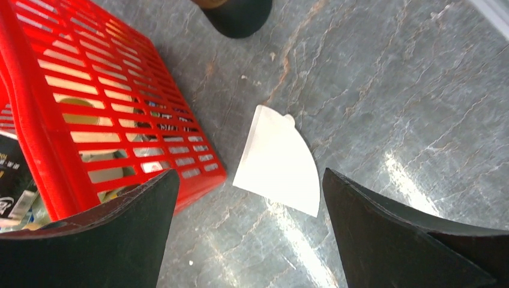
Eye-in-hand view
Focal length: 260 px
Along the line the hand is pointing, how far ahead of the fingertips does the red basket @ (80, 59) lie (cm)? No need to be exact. About 12 cm along the axis.
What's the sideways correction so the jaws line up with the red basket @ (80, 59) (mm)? Should be 148 mm left.
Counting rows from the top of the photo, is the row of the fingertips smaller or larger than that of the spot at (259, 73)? The row number is larger for the fingertips.
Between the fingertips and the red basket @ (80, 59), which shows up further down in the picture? The fingertips are further down in the picture.
